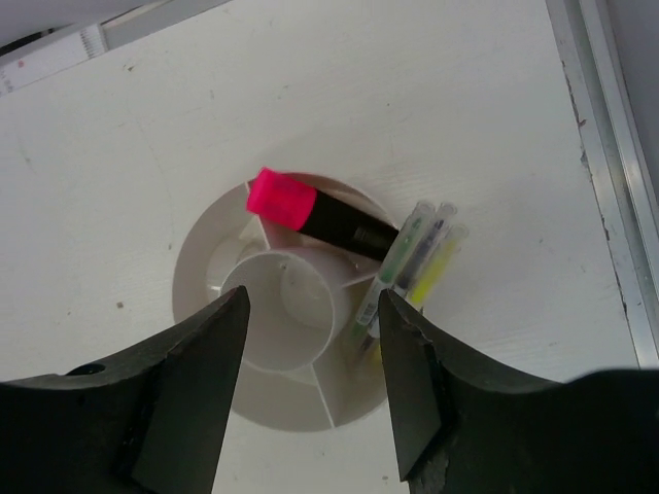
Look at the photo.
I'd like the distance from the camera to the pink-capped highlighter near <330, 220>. Roughly 9.3 inches.
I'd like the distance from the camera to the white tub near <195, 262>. Roughly 9.7 inches.
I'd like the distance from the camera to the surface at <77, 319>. Roughly 14.5 inches.
